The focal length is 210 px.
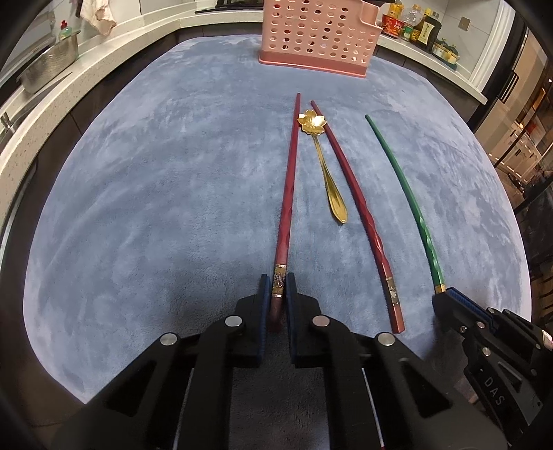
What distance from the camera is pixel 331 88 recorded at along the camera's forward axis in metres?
0.239

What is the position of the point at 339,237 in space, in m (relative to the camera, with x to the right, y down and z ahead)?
(0.042, 0.009, 0.141)

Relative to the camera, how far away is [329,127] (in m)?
0.192

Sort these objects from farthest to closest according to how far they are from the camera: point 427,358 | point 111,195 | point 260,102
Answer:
point 260,102, point 111,195, point 427,358

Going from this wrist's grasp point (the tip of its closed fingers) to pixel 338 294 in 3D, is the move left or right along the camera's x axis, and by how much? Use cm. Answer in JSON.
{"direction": "right", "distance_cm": 3.9}

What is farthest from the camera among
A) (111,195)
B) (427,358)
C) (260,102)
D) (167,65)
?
(167,65)

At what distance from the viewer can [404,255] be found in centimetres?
13.9

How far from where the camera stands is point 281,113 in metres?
0.197

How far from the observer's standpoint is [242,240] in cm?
13.4

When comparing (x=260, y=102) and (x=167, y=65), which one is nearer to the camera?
(x=260, y=102)

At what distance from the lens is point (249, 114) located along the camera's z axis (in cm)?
19.2

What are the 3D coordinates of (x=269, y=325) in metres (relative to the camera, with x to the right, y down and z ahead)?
(-0.005, 0.058, 0.113)

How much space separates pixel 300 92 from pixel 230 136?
0.118 meters

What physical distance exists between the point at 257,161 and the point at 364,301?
0.129 metres

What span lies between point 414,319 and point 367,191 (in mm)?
107

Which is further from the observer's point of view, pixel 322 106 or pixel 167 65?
pixel 167 65

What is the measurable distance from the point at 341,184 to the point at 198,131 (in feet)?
0.451

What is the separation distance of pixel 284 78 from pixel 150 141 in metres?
0.191

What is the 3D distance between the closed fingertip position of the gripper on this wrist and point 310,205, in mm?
58

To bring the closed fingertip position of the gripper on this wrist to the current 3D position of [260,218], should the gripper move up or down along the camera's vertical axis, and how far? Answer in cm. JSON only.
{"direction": "up", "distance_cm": 3.9}

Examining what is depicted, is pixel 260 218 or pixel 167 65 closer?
pixel 260 218

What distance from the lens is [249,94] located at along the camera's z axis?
0.211m

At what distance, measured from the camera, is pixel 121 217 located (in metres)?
0.132

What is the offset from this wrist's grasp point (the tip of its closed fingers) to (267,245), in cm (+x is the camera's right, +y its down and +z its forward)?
(-0.6, -2.1, 0.4)

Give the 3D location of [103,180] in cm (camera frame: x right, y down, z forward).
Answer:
(-16.1, -4.0, 14.5)

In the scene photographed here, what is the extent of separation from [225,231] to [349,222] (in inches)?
3.43

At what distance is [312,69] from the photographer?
26.7 cm
